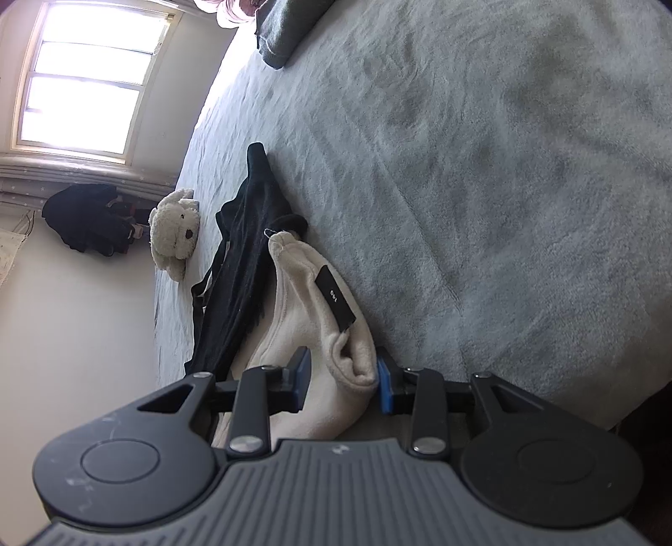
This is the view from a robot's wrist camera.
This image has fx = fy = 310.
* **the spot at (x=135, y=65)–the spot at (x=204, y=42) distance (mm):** 652
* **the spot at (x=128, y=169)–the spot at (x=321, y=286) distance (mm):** 2848
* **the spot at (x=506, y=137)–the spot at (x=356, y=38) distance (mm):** 194
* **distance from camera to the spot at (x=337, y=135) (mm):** 218
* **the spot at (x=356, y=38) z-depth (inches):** 8.5
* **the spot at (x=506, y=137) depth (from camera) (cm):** 10.7
